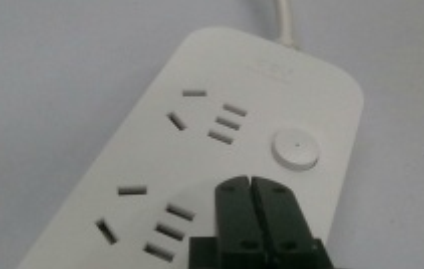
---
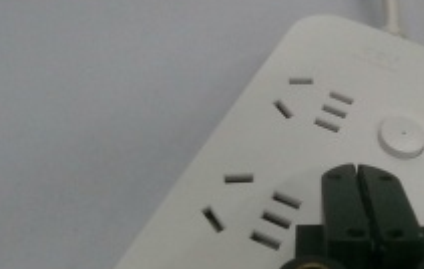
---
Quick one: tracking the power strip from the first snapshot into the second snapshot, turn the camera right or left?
right
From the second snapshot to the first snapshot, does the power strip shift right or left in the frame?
left
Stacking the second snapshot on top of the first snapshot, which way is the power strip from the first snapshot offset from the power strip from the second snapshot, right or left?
left
